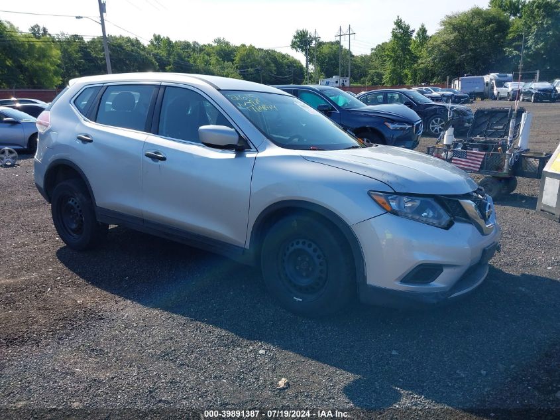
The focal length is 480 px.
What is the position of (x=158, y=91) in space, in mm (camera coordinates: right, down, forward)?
(-1170, -1139, 4602)

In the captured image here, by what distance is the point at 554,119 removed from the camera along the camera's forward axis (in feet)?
75.5

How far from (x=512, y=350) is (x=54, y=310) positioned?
3.58 m

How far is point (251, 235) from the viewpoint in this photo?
3.88m

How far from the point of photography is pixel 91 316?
12.8 ft

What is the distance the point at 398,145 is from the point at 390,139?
0.21m

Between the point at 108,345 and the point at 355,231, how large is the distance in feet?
6.39

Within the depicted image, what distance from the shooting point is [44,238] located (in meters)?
5.98

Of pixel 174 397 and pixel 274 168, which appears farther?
pixel 274 168

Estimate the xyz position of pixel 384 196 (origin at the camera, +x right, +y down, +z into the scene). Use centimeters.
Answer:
(73, -10, 335)

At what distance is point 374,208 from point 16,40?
216ft

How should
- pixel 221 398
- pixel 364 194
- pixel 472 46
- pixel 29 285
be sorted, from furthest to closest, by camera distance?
pixel 472 46
pixel 29 285
pixel 364 194
pixel 221 398

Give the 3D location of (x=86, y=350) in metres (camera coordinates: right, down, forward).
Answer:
(-1.37, 0.99, 3.38)

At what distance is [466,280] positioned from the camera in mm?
3545

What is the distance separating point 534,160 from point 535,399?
17.5 ft

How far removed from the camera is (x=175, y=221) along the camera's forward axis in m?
4.32

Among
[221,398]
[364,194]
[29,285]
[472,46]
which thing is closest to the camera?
[221,398]

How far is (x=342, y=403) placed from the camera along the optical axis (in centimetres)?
279

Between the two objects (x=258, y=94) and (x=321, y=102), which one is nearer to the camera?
(x=258, y=94)

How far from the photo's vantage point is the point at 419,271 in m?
3.28

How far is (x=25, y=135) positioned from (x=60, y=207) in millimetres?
10010

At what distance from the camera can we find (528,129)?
802 cm

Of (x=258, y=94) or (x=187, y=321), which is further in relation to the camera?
(x=258, y=94)
